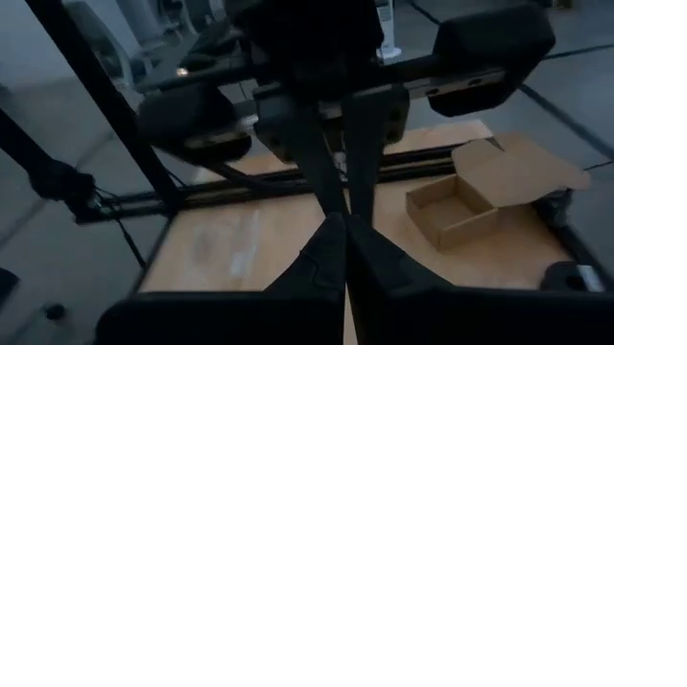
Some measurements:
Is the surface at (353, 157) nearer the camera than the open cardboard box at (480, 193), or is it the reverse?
It's the surface at (353, 157).
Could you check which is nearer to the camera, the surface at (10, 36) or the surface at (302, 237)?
The surface at (302, 237), it seems.
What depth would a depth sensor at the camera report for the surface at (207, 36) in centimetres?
That's 114.0 cm.
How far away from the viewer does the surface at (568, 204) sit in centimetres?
It's roughly 48.8 cm from the lens.
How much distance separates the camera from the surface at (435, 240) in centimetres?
Estimated at 50.2 cm.
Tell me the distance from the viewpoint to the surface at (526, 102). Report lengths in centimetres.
198.4 cm, roughly.
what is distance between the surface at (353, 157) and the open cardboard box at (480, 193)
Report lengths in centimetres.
Roughly 46.0 cm in a straight line.
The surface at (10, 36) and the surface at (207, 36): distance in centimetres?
It's about 417.7 cm.
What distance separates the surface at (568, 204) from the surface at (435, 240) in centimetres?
~21.5 cm
